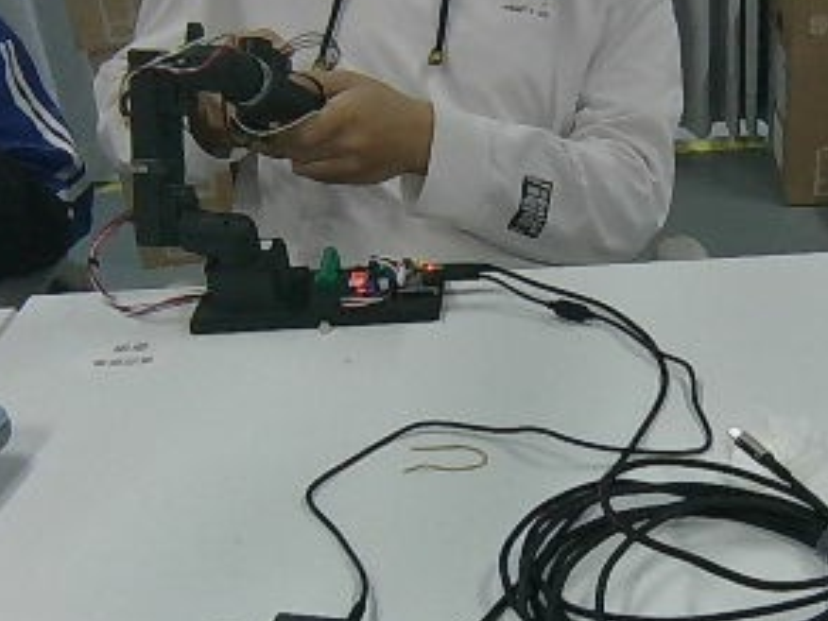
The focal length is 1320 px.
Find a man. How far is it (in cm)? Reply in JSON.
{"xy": [480, 9], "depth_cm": 129.2}
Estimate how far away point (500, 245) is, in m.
1.299
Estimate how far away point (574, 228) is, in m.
1.306
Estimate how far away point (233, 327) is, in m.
1.044
